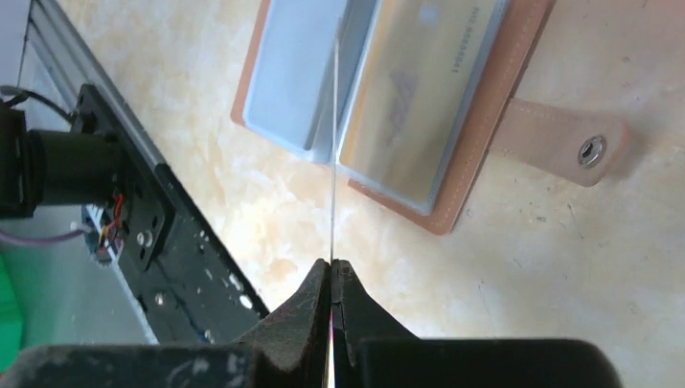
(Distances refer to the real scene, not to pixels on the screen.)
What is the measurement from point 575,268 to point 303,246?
0.14 meters

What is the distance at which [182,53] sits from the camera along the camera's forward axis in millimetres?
312

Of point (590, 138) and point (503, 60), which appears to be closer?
point (590, 138)

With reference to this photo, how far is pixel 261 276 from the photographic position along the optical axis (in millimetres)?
262

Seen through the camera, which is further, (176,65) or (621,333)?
(176,65)

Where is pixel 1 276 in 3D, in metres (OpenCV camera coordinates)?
(-0.503, 0.121, 0.602)

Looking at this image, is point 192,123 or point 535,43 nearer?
point 535,43

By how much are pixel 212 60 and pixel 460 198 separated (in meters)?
0.20

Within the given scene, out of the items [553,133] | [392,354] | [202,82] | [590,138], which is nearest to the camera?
[392,354]

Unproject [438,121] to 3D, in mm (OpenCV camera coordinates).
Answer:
(40, -30, 174)

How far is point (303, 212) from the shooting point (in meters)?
0.24

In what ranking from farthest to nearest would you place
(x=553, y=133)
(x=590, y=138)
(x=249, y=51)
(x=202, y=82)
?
(x=202, y=82) > (x=249, y=51) > (x=553, y=133) > (x=590, y=138)

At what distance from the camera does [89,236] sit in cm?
42.4

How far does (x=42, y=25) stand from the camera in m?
0.50

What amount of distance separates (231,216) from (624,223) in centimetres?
22.2

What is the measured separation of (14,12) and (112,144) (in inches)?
12.46

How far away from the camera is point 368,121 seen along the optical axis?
0.20 metres

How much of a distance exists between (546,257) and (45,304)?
0.59 m

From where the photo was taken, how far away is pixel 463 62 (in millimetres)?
165

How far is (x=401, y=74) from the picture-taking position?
184 mm

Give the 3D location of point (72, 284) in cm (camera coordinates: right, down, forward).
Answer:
(-30.3, 10.1, 45.8)

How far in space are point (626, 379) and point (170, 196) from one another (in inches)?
12.09

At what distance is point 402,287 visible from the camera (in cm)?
19.6
